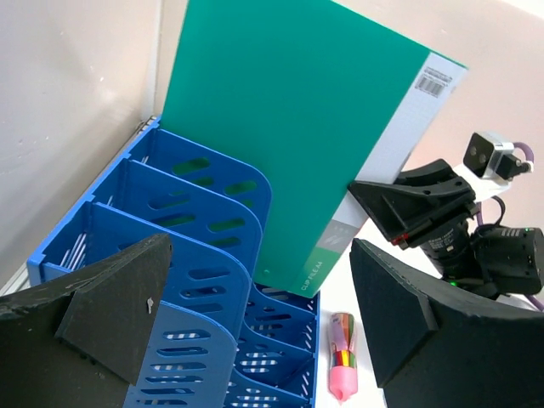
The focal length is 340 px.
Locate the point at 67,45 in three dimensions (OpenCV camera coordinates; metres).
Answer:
(-0.264, -0.209, 0.426)

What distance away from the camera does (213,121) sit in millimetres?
301

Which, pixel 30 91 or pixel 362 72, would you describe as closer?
pixel 362 72

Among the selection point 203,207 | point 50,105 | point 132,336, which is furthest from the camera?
point 50,105

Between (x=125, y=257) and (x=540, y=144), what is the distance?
0.965 m

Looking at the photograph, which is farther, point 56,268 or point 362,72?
point 362,72

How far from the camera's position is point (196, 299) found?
0.260 m

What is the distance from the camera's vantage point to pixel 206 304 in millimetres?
263

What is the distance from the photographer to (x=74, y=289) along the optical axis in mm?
84

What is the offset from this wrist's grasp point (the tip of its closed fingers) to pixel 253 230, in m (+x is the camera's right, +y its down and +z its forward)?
(-0.009, 0.003, 0.127)

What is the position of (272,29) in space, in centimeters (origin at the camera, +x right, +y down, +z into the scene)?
(0.0, -13.9, 26.0)

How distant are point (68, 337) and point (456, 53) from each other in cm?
80.9

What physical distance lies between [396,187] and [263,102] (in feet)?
0.509

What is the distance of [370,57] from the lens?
26.8 centimetres

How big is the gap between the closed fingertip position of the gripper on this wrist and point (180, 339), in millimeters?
108

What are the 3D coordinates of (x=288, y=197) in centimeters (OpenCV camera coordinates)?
(1.7, -1.0, 34.6)

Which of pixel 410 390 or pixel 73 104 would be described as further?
pixel 73 104

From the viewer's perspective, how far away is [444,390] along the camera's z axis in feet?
0.234

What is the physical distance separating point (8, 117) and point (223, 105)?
259 millimetres

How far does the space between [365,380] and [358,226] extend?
31.7cm

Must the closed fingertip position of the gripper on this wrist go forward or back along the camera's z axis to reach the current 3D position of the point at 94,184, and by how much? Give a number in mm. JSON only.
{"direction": "forward", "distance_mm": 65}

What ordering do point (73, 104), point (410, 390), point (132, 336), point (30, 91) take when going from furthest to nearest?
point (73, 104) > point (30, 91) > point (132, 336) > point (410, 390)

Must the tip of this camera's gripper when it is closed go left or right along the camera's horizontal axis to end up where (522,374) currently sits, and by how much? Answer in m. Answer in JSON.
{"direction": "right", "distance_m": 0.046}

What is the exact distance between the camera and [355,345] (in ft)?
1.766

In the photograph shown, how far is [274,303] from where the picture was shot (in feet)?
1.416

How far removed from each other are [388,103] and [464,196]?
0.406 ft

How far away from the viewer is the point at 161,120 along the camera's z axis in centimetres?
29.8
